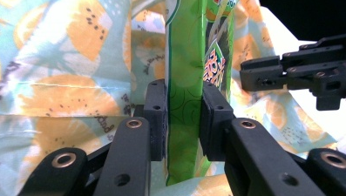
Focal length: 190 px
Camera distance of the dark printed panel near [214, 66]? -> It's roughly 14.0 centimeters from the lens.
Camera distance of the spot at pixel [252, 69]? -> It's roughly 20.5 centimeters from the lens.
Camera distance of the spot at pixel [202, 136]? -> It's roughly 9.2 centimeters from the lens.
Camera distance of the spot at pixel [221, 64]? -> It's roughly 15.4 centimeters from the lens.
